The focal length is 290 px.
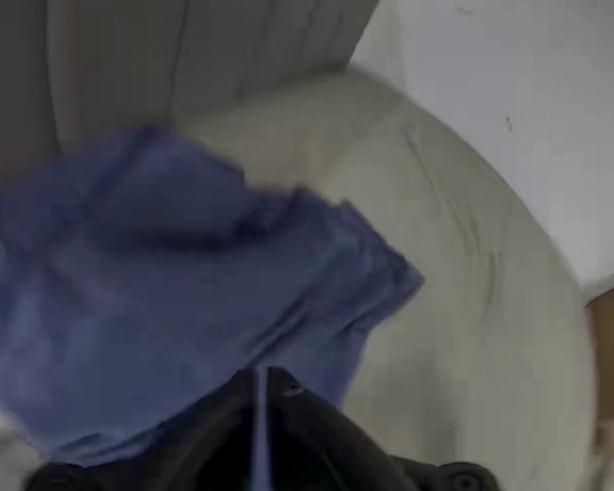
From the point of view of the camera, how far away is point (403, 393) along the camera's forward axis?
0.892 feet

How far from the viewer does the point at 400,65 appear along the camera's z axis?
85.1cm

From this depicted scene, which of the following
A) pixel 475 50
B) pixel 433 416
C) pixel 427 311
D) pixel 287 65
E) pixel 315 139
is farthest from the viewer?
pixel 475 50

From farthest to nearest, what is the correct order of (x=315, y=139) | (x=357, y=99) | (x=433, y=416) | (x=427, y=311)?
(x=357, y=99)
(x=315, y=139)
(x=427, y=311)
(x=433, y=416)

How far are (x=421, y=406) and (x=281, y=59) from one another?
1.998ft

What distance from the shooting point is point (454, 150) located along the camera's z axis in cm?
73.7

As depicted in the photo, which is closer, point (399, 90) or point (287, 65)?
point (287, 65)

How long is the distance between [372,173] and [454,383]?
0.324 m

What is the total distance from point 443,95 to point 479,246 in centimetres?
64.2

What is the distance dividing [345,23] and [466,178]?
510mm

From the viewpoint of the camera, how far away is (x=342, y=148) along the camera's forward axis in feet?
1.433

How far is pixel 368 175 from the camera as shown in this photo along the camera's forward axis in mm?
427

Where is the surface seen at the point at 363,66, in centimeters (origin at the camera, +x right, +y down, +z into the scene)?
(21.1, -60.2, 84.1)

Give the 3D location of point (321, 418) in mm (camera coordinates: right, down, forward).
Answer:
(6, 48, 70)

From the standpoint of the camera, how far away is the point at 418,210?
447 mm

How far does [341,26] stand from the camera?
605mm

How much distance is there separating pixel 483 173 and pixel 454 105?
0.274m

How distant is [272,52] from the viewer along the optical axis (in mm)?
445

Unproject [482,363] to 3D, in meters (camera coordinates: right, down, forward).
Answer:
(0.267, 0.169, 0.356)

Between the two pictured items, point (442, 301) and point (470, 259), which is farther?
point (470, 259)

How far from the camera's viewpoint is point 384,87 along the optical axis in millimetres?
765

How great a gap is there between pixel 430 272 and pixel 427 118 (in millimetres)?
613

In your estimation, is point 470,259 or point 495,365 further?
point 470,259
